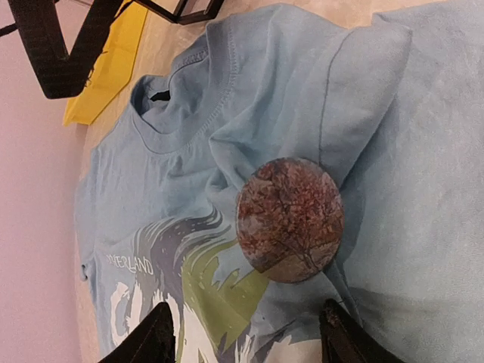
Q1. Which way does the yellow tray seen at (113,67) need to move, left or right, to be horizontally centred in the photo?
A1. right

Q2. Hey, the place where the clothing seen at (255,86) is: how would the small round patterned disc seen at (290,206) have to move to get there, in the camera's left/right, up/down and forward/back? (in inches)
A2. 0.3 in left / 2.6 in up / 2.5 in forward

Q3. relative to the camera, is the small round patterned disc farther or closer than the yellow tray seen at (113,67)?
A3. closer

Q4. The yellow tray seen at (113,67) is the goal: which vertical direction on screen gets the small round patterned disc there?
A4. up

